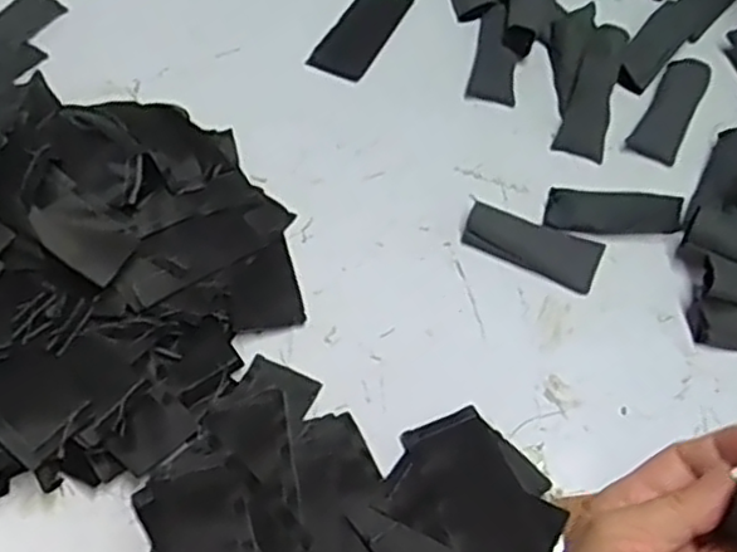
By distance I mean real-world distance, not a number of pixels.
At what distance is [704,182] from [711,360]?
0.502 feet

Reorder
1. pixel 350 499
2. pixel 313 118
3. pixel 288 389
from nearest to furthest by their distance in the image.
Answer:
pixel 350 499 → pixel 288 389 → pixel 313 118

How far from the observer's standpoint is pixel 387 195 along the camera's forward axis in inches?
26.64

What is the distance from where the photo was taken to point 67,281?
566 millimetres

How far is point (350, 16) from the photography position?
0.787 metres

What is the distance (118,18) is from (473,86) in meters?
0.349

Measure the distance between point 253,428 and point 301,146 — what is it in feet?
0.861

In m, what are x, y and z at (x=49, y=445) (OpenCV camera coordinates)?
(-0.196, 0.105, 0.509)

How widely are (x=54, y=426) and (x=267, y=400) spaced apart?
0.138 m

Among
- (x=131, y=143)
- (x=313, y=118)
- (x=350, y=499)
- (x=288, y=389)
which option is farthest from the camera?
(x=313, y=118)

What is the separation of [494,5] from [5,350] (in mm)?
510

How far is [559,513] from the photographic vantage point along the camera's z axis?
50.3cm

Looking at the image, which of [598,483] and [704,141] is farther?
[704,141]

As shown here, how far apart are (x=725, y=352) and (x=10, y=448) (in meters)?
0.478

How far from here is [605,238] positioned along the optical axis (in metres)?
0.640

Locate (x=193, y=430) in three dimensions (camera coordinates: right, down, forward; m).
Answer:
(-0.119, 0.106, 0.559)

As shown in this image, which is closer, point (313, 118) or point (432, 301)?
point (432, 301)

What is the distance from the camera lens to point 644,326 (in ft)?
1.946

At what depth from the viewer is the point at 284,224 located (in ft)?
2.179

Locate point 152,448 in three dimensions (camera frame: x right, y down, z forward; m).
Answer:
(-0.143, 0.115, 0.547)

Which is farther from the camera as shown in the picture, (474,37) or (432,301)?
(474,37)

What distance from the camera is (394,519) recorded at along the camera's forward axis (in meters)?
0.516

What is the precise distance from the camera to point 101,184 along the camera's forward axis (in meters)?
0.595
